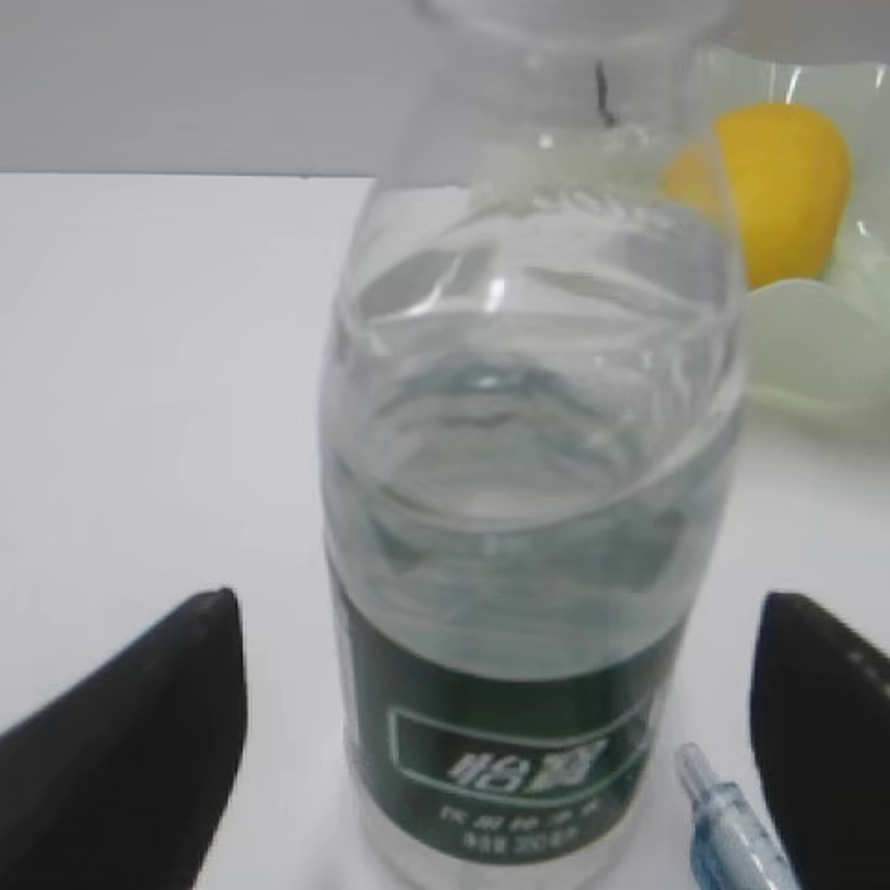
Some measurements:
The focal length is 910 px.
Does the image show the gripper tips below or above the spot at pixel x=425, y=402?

below

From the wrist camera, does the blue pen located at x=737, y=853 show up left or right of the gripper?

right

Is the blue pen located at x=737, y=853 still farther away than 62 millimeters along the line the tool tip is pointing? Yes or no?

no

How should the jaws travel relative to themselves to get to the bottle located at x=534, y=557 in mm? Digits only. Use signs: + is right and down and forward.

(5, -19, 0)

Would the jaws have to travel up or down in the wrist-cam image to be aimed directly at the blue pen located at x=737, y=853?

down

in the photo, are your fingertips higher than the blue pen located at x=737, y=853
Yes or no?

yes

